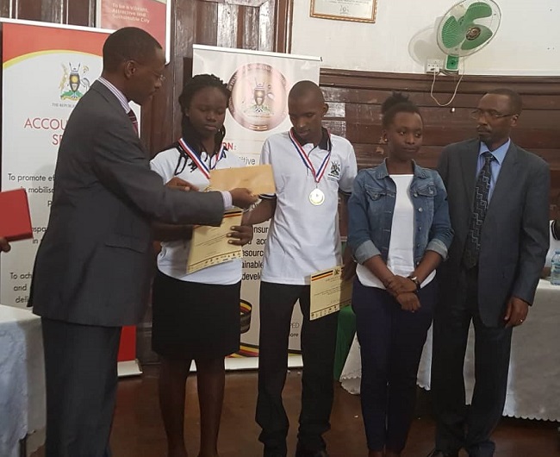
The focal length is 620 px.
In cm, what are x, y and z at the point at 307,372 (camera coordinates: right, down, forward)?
(10, 56, 239)

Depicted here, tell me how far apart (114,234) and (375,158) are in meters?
2.93

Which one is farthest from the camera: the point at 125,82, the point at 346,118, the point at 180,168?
the point at 346,118

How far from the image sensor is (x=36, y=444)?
6.96 feet

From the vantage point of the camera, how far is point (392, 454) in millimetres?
2309

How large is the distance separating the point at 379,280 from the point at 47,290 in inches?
43.9

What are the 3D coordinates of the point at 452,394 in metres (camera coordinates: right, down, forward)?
(0.69, 0.66, 2.47)

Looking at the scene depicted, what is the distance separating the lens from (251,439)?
2.78 meters

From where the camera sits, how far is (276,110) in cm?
380

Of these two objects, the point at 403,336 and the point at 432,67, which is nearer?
the point at 403,336

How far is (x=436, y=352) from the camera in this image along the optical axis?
249 centimetres

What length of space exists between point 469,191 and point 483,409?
85 cm

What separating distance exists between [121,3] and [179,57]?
48 cm

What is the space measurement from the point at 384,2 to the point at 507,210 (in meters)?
2.50

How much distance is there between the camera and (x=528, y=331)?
9.78 ft

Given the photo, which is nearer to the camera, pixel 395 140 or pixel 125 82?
pixel 125 82

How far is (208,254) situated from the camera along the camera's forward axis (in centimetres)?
203

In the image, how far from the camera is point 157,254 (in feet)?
7.07

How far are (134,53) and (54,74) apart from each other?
71.1 inches

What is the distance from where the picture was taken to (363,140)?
4.34 m

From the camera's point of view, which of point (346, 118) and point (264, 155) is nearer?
point (264, 155)

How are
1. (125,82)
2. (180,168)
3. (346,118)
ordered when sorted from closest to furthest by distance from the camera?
(125,82)
(180,168)
(346,118)

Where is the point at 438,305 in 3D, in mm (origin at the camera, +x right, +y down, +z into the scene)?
(630, 305, 2447)
